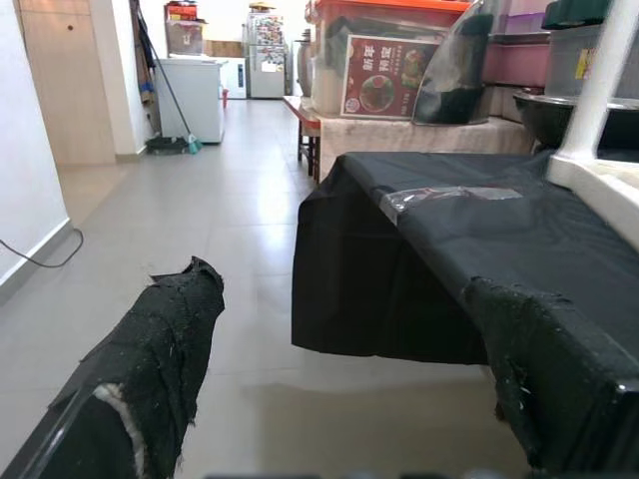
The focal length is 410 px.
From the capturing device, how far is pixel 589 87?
1.396 ft

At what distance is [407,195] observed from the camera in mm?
429

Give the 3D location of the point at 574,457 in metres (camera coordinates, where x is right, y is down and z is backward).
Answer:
(0.040, 0.035, -0.065)

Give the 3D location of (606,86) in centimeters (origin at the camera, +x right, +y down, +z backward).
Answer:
(28.5, -15.4, -41.6)

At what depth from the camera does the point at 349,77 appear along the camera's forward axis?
90.1 centimetres

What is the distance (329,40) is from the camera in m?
0.890

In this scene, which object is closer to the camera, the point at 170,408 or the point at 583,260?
the point at 170,408

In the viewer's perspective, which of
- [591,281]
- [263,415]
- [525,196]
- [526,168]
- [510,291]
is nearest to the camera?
[510,291]

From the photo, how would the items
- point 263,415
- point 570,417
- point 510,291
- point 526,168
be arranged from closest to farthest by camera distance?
point 570,417, point 510,291, point 526,168, point 263,415

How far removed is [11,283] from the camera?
127.7 cm

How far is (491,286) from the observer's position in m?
0.095

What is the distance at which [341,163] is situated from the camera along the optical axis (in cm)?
60.5

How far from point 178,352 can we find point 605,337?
0.073 m

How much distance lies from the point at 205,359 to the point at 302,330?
75.4cm

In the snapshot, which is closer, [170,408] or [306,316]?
[170,408]

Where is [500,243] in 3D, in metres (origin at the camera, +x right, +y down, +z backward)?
(0.141, 0.005, -0.330)

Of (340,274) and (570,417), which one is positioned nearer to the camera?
(570,417)

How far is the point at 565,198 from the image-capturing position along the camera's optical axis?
17.86 inches

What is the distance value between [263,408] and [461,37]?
94.3cm

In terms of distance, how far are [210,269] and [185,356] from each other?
0.027 m

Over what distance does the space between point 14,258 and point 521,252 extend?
1527 millimetres

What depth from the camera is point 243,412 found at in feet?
3.011

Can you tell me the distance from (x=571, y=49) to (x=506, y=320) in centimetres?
89.7
